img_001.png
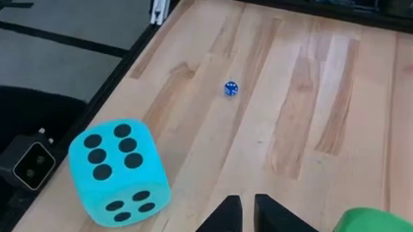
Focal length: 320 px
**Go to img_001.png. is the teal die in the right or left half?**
left

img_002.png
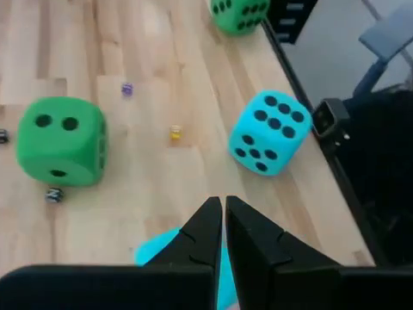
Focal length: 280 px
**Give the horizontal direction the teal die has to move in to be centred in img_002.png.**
left

